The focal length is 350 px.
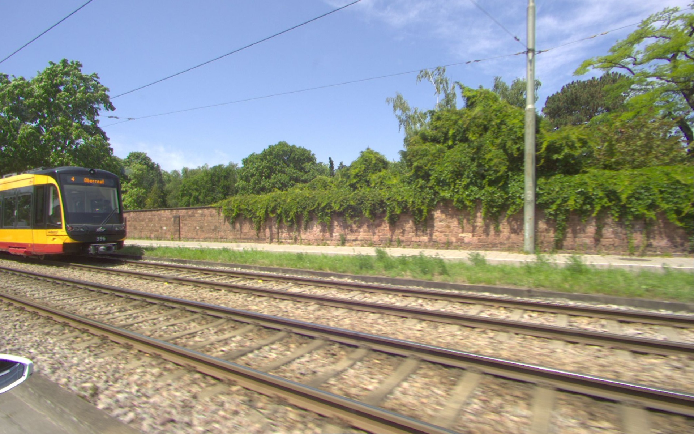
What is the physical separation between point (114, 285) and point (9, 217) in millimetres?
10357

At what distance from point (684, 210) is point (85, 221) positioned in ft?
63.5

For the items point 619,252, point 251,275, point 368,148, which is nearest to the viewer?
point 251,275

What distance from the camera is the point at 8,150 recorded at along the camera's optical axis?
99.5 feet

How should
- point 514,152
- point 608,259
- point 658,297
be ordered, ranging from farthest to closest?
point 514,152, point 608,259, point 658,297

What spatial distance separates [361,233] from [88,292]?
1045 cm

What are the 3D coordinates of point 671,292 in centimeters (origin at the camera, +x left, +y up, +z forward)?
(-561, -114, 614)

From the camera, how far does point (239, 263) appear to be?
453 inches

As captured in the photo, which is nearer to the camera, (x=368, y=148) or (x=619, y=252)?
(x=619, y=252)

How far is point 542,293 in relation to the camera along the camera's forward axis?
668 cm

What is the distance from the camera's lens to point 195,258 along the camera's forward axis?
1280 cm

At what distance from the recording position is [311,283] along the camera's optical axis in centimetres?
869

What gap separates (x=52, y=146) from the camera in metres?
33.3

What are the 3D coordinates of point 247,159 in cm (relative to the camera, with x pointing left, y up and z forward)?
(2098, 1294, 7411)

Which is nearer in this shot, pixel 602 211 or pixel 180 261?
pixel 602 211

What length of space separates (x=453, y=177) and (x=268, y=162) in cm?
6192

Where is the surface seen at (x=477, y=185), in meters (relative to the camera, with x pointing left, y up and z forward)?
(-4.98, 1.40, 13.57)

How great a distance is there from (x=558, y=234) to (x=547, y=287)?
20.7 ft

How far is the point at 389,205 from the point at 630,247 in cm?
823

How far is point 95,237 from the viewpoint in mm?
12581

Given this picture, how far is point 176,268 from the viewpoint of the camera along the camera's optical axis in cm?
1171

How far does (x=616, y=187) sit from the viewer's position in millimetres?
11212

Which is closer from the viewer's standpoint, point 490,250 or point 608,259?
point 608,259
